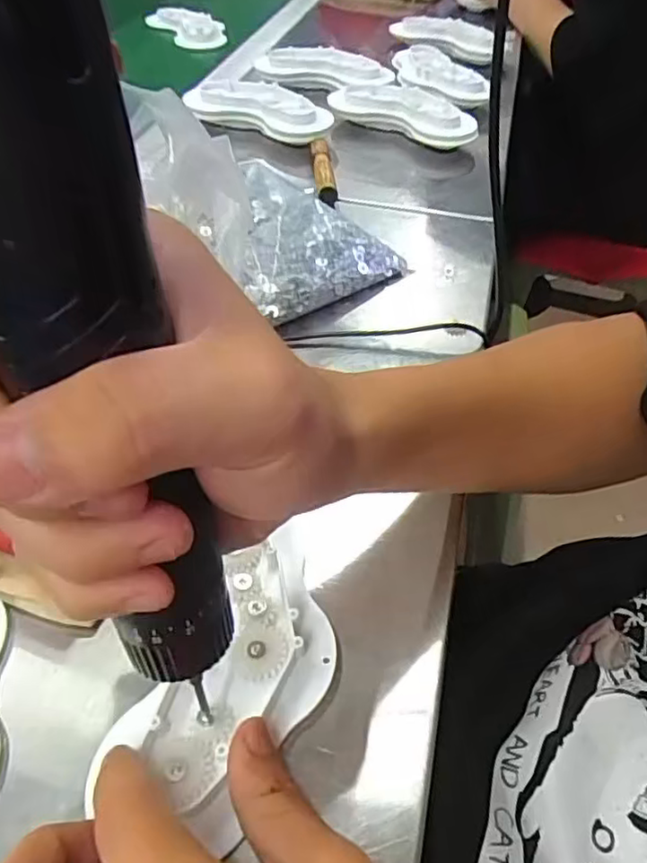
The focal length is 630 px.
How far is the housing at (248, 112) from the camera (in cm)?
60.1
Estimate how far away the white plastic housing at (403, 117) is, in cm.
61.2
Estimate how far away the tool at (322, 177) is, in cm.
53.8
